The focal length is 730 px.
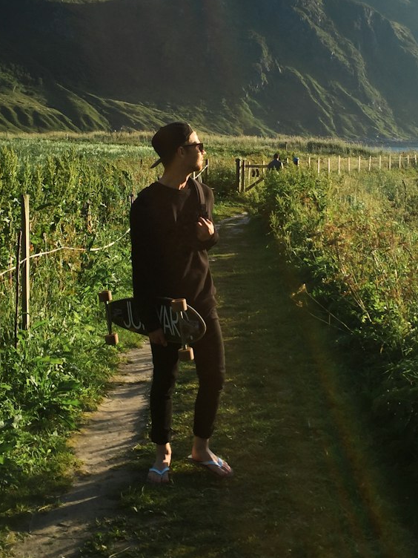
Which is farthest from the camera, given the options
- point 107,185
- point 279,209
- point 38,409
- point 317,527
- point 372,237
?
point 279,209

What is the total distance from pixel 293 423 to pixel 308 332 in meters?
2.62

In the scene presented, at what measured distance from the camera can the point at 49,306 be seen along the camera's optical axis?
7.36 meters

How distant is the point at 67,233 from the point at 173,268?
16.3 feet

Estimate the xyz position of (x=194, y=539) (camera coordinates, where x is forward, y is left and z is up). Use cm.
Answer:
(392, 7, -135)

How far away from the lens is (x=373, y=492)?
14.7ft

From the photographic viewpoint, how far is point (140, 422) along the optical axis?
570 cm

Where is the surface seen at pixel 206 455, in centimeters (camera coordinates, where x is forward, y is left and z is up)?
(471, 2, -111)

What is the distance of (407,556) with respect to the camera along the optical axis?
382 centimetres

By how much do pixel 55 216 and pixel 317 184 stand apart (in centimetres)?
999

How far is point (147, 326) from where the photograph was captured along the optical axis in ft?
13.9

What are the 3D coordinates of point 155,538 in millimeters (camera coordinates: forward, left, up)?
(3939, 280, -1351)

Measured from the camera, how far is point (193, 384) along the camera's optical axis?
21.6ft

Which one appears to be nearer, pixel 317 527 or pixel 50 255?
pixel 317 527

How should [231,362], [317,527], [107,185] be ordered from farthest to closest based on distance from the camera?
[107,185], [231,362], [317,527]

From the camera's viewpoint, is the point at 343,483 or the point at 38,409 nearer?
the point at 343,483

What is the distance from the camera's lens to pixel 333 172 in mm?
27292

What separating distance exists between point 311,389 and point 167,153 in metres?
3.00

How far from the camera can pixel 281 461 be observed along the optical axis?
4.91m

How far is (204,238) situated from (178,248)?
17 cm

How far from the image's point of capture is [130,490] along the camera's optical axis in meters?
4.47

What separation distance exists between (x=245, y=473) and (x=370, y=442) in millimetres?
1014

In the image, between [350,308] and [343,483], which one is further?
[350,308]
